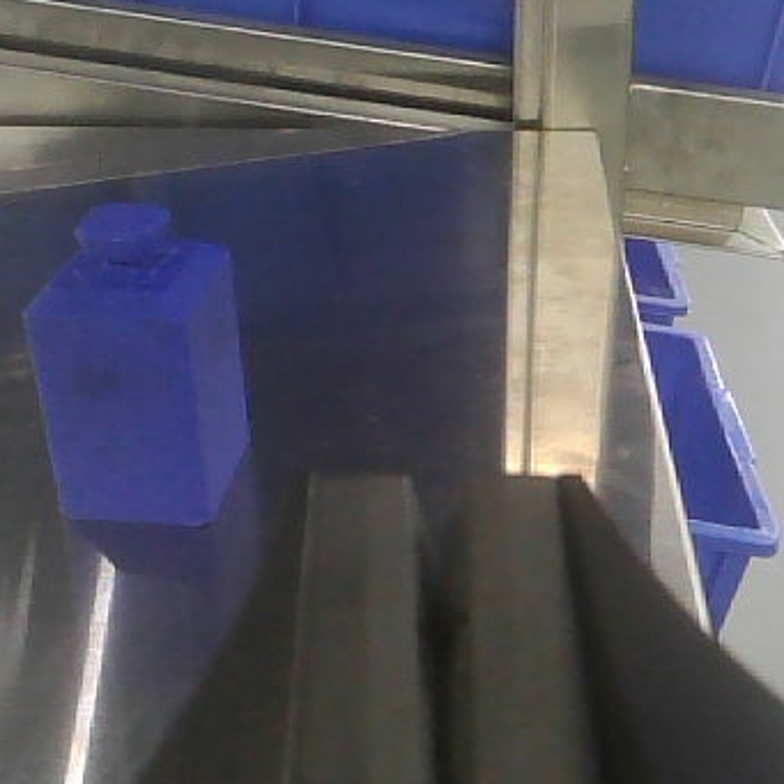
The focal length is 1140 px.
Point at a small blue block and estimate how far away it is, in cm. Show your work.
Location: (134, 325)
Edges: (119, 206), (152, 519)
Size in pixels = sqrt((152 - 119)^2 + (519 - 206)^2) = 315 px
True size: about 8.9 cm
Distance from the camera = focal length * true size / size in pixels = 1140 * 8.9 / 315 = 32.2 cm
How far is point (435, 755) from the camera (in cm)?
7.8
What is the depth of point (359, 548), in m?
0.097
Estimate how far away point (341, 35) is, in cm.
67.4
